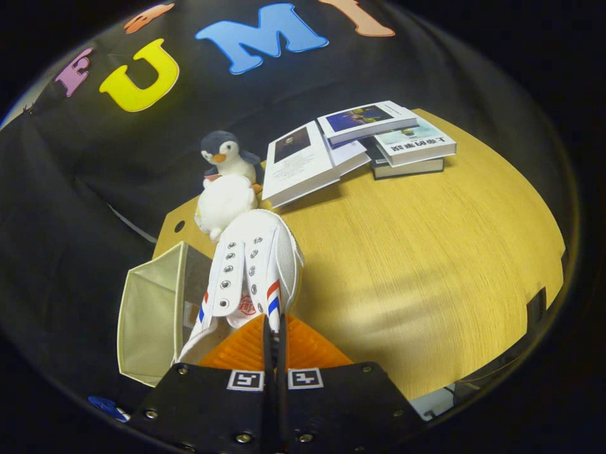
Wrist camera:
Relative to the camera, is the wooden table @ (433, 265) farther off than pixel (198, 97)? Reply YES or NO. NO
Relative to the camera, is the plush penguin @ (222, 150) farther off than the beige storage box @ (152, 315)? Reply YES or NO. YES
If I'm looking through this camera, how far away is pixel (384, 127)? 0.410 metres
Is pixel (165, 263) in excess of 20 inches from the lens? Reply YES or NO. NO
